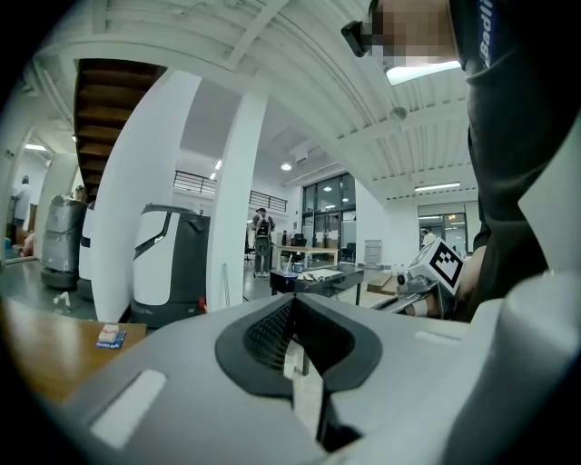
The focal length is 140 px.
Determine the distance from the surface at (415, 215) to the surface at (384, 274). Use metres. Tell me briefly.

approx 2.39 metres

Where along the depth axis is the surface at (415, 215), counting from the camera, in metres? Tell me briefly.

3.91 metres from the camera.

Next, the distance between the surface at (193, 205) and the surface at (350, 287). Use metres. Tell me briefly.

About 6.46 metres, straight-line.

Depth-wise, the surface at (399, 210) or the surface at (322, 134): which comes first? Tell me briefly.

Looks like the surface at (322, 134).

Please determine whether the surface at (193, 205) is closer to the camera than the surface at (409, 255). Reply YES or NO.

NO.

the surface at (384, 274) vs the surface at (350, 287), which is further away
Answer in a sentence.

I think the surface at (384, 274).

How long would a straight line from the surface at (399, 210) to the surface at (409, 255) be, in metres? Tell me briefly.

approx 1.70 metres

